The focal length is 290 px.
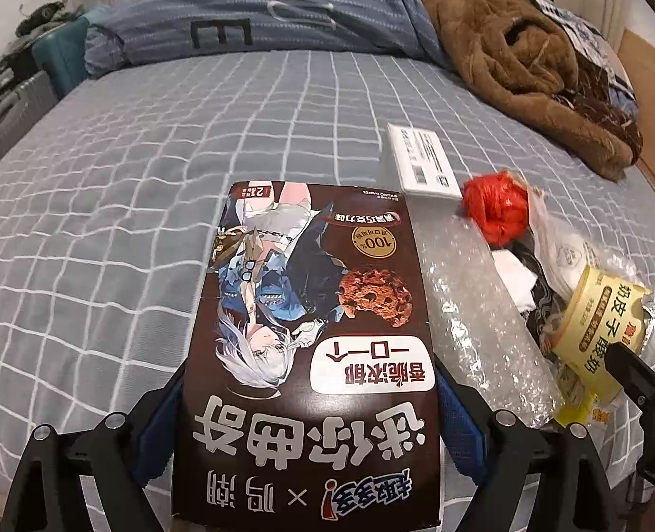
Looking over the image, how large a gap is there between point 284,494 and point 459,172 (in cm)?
31.8

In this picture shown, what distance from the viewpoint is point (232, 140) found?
0.938 ft

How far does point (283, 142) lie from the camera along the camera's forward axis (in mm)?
287

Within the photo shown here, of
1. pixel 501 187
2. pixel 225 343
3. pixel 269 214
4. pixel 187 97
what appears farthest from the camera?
pixel 187 97

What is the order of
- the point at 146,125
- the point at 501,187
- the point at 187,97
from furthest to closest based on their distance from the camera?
the point at 187,97 > the point at 146,125 > the point at 501,187

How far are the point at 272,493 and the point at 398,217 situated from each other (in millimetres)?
120

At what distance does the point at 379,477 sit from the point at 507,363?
9.3 centimetres

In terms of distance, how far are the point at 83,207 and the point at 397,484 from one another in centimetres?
33.9

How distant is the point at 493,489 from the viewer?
4.1 cm

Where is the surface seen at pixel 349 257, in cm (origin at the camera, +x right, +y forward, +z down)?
(0.9, 11.5, -0.3)

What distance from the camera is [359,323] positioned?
0.10 meters

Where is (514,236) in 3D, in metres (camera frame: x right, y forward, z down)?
(0.157, 0.209, -0.027)

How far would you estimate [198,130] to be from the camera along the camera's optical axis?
301mm

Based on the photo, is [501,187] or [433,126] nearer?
[501,187]

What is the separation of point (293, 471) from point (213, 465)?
0.080 feet

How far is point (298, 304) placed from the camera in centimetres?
10.1

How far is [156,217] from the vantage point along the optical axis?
8.47 inches

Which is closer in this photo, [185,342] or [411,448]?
[411,448]

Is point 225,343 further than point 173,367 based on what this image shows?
No

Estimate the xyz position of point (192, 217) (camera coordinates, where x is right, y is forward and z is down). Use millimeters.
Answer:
(-107, 215, -40)

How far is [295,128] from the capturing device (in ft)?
1.02

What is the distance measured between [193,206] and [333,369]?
0.635ft

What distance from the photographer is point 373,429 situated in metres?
0.08
